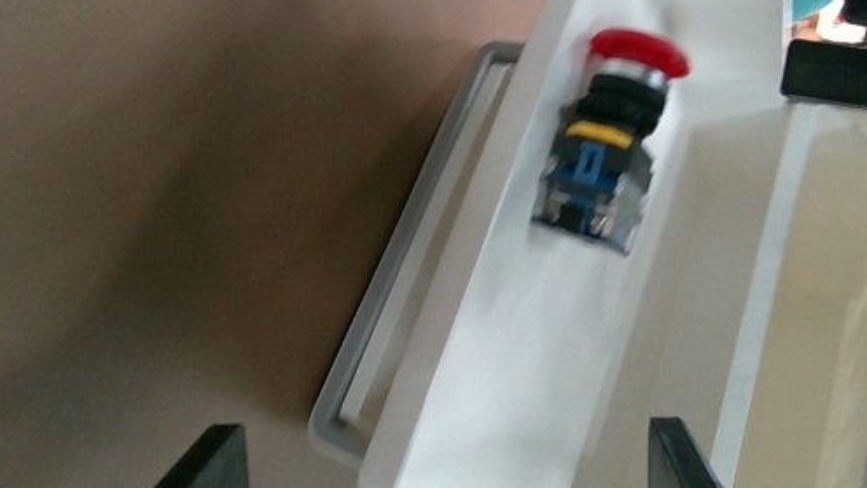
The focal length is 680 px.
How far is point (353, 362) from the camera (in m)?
0.40
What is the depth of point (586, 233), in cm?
28.7
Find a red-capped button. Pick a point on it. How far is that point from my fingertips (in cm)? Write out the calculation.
Where the fingertips would meet: at (452, 435), depth: about 16.4 cm
Red-capped button: at (626, 44), depth: about 29.5 cm
Ahead = object depth - fingertip depth = 29.5 - 16.4 = 13.1 cm
Right of the fingertips: about 6.8 cm
Down from the fingertips: about -12.1 cm
Total distance = sqrt(ahead^2 + right^2 + down^2) = sqrt(13.1^2 + 6.8^2 + (-12.1)^2) = 19.1 cm
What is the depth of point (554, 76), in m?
0.28
